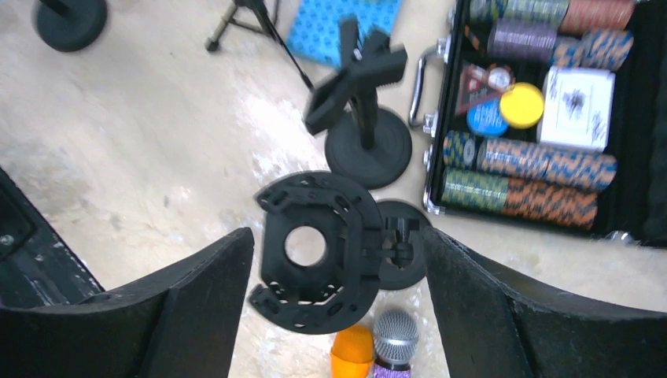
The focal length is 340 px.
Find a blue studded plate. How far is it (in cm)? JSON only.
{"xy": [313, 41], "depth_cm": 44.5}
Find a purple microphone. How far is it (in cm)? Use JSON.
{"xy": [395, 330], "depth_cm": 36.6}
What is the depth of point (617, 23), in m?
0.386
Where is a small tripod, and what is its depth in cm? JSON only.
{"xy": [209, 45], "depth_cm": 46.6}
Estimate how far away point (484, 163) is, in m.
0.382
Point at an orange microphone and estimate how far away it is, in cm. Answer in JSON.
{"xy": [351, 353], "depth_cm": 36.6}
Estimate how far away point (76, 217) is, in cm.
47.0
